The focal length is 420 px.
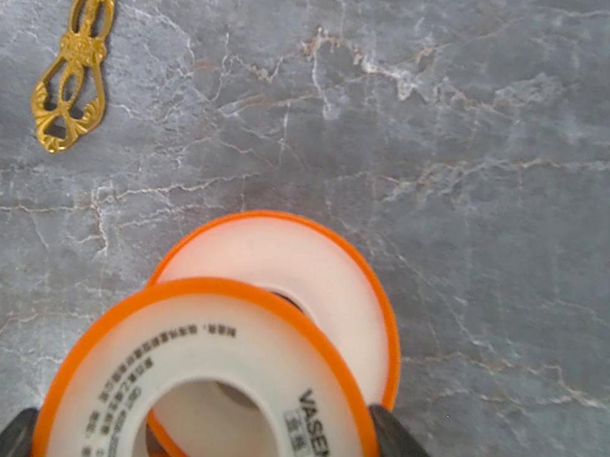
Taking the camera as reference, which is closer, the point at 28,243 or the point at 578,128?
the point at 28,243

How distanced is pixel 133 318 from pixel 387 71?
0.111 meters

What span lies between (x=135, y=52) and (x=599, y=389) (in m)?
0.180

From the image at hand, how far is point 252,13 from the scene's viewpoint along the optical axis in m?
0.136

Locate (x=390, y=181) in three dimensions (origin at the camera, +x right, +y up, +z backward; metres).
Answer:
(0.026, 0.015, -0.147)

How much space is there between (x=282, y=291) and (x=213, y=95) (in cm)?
6.5

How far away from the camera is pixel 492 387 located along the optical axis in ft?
0.508

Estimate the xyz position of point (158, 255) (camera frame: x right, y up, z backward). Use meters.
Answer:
(-0.049, -0.009, -0.133)

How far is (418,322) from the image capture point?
0.150 metres

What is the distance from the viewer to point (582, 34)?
0.157m

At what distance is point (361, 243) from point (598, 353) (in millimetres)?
79

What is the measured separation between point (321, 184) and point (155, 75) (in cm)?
6.6

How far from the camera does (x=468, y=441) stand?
154mm

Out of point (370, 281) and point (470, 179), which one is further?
point (470, 179)

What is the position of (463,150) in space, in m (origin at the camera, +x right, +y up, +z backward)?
(0.049, 0.025, -0.151)

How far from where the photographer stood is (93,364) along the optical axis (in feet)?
0.250

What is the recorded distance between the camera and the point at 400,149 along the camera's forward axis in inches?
5.79

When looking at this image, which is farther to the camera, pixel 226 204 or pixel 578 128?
pixel 578 128

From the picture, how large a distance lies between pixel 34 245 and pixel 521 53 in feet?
0.567

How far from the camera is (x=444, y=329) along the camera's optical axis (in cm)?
15.2

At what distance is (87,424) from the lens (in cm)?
7.4
